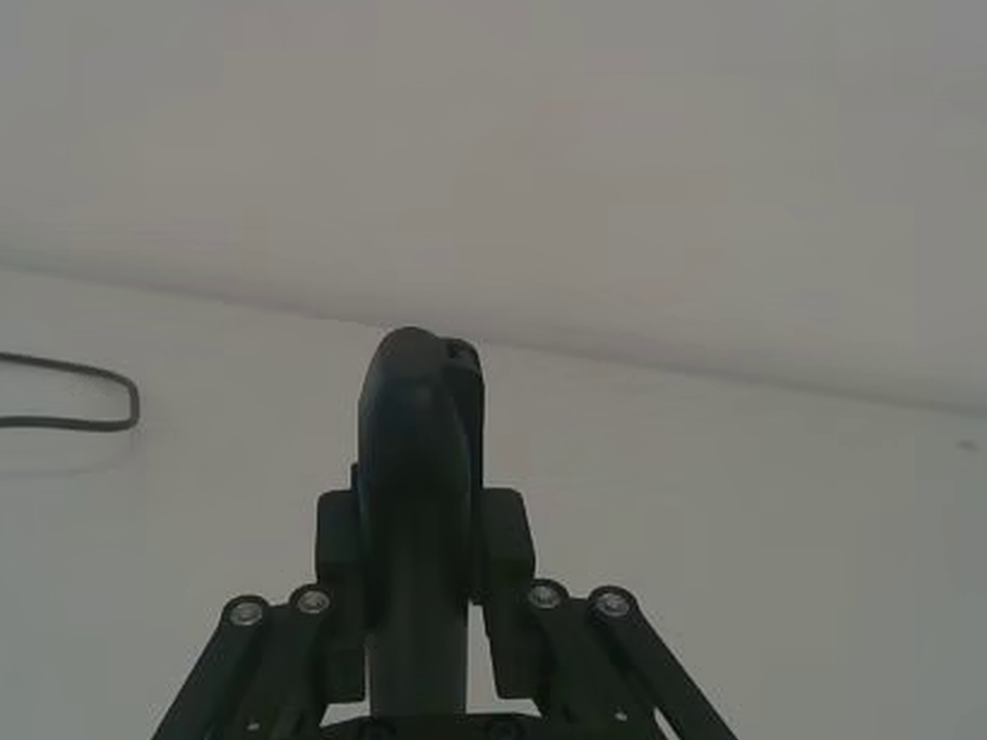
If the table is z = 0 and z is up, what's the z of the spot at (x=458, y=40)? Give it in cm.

17.9

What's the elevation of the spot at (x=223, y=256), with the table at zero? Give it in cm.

2.6

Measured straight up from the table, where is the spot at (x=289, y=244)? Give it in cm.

4.1

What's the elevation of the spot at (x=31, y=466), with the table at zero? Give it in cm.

0.0

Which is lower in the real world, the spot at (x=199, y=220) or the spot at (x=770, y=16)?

spot at (x=199, y=220)

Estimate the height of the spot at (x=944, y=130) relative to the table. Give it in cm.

15.1

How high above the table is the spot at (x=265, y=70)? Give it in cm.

15.4

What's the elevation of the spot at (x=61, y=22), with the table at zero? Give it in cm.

17.5

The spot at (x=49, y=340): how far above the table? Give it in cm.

0.0

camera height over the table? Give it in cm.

26.0

